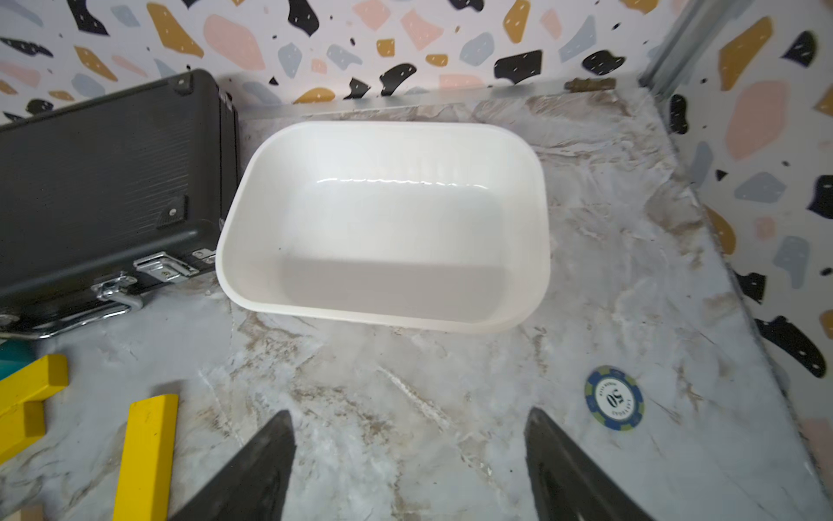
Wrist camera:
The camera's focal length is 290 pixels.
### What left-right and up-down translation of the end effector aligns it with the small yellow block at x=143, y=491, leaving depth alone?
19.2 cm left, 14.3 cm down

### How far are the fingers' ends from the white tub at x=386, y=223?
21.5 cm

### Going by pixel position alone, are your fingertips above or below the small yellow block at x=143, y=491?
above

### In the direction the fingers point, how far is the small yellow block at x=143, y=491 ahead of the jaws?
5.3 cm

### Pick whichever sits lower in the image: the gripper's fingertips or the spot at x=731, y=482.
the spot at x=731, y=482

